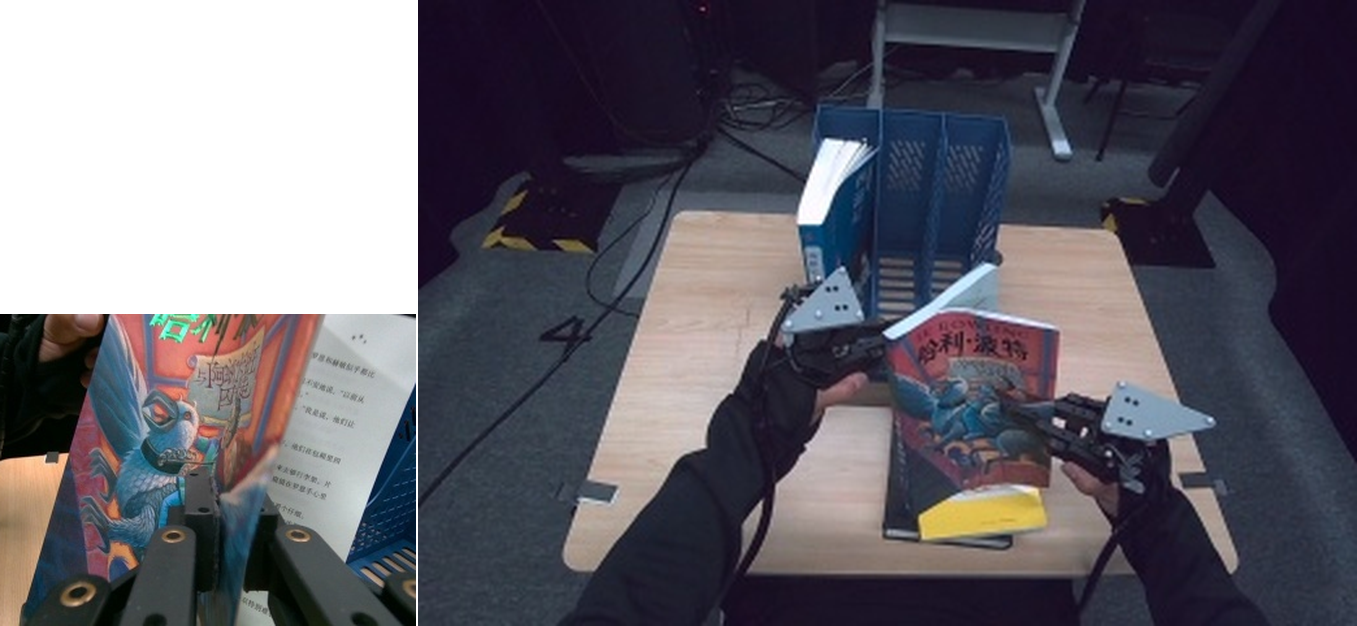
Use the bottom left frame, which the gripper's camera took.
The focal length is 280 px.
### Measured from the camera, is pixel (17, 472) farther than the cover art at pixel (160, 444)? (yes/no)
yes

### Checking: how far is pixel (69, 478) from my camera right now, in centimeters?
Estimated at 13.9 centimeters.

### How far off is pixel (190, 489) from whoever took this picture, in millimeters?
86 millimeters.

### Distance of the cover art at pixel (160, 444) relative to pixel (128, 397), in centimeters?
It's about 2.6 centimeters.

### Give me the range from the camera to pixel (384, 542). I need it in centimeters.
Somewhere near 37.8 centimeters.

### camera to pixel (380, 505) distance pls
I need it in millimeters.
Depth: 320 millimeters.

